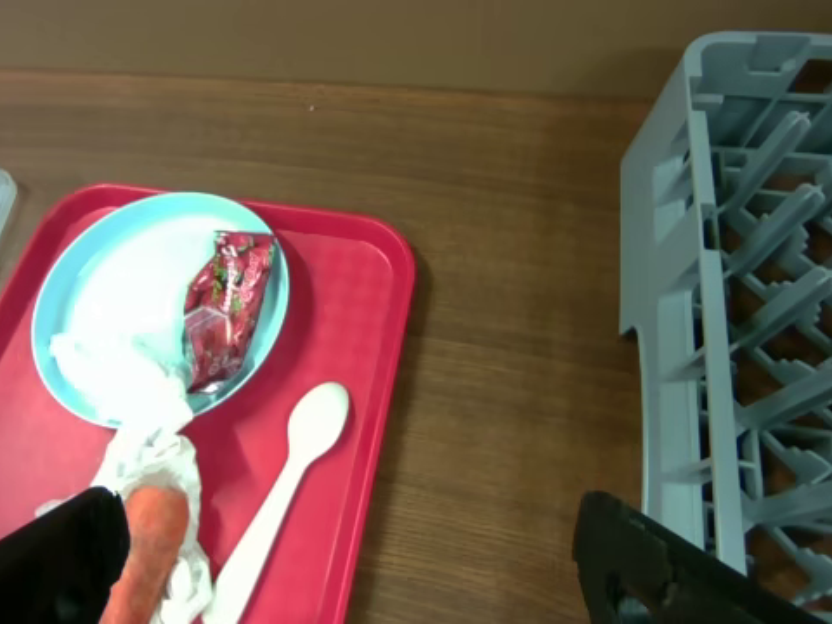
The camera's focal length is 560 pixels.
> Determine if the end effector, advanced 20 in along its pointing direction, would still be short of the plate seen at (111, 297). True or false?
false
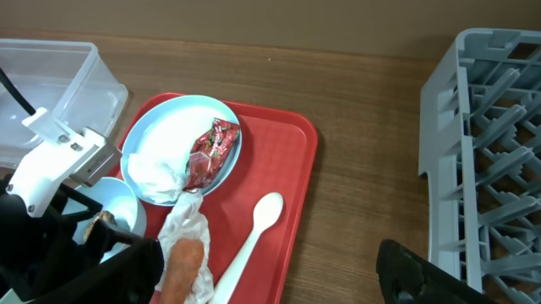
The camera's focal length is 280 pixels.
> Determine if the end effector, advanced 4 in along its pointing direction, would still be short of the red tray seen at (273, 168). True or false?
true
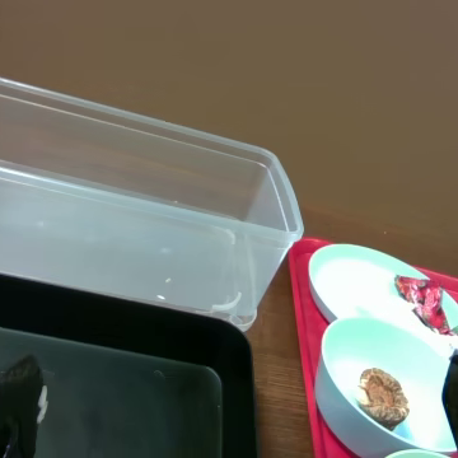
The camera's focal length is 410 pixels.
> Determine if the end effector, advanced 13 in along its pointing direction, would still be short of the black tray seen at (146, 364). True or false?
false
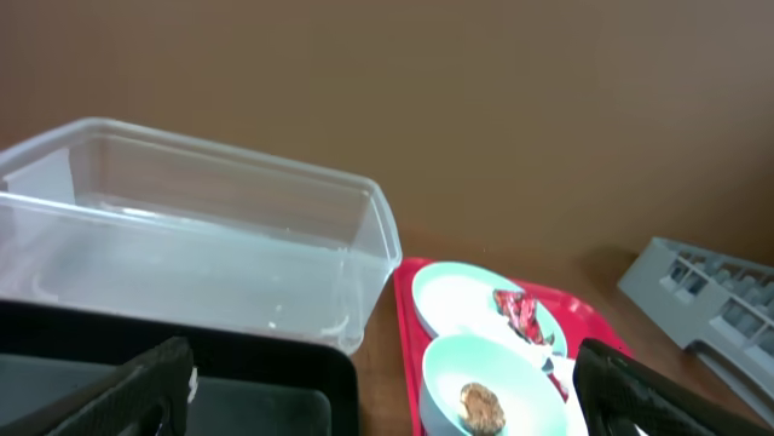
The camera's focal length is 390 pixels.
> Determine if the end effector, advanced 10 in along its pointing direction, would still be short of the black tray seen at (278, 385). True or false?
false
